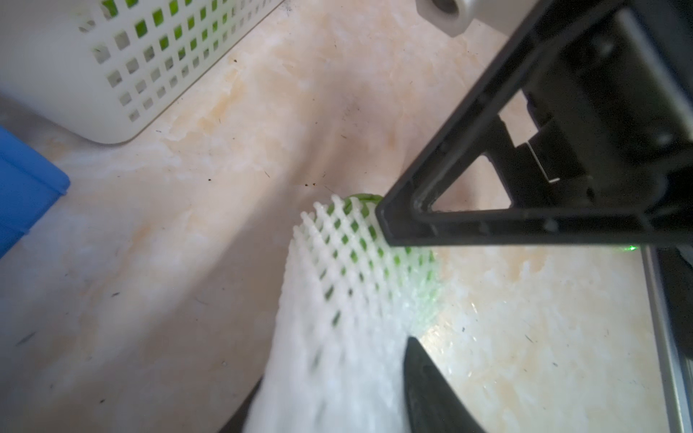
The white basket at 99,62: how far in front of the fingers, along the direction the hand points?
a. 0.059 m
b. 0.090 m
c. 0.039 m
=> a
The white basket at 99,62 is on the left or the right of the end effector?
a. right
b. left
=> b
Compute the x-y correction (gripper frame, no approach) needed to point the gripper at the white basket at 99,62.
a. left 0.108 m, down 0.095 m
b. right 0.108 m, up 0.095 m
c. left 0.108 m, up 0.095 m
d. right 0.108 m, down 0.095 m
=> c
